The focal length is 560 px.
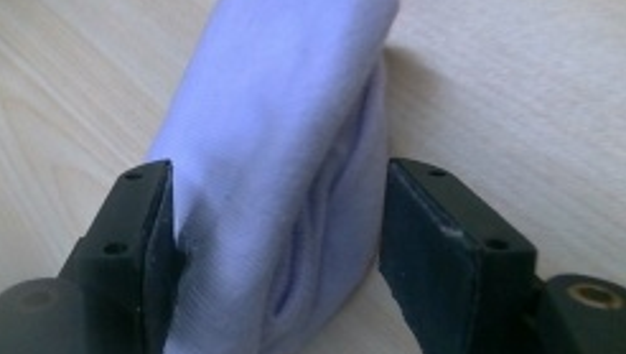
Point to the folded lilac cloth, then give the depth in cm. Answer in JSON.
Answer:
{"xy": [271, 182], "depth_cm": 9.7}

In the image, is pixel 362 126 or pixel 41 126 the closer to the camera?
pixel 362 126

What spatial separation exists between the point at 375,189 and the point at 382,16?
0.030 meters

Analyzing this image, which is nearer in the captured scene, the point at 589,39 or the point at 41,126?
the point at 589,39

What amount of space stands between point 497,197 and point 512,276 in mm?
46

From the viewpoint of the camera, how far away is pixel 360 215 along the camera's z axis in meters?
0.101

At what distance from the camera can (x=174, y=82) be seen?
15.2cm

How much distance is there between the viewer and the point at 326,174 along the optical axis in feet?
0.323

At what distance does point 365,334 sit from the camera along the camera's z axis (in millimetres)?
121

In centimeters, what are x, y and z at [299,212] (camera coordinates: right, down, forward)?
(-0.3, 0.6, 9.9)

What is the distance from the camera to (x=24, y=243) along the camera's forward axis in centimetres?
16.7

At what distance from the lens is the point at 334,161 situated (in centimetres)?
9.9

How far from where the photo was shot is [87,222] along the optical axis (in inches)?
6.17

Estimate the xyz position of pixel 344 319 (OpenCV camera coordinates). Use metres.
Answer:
(0.006, 0.031, 0.124)

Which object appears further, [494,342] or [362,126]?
[362,126]

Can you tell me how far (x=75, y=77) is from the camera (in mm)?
169

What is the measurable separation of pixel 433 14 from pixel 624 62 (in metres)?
0.037
